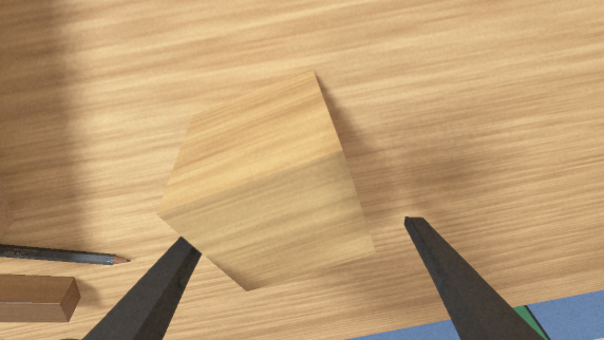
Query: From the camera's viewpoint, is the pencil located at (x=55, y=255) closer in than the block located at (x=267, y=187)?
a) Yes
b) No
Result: b
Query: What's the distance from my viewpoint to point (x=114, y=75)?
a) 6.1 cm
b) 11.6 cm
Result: b
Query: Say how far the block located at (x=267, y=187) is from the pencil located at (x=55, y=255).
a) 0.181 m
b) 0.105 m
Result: a
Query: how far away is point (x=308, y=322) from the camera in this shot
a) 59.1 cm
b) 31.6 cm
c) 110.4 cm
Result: b
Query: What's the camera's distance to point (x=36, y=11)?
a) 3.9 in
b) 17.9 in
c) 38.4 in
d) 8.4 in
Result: a
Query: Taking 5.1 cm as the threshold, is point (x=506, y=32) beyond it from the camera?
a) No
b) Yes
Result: b
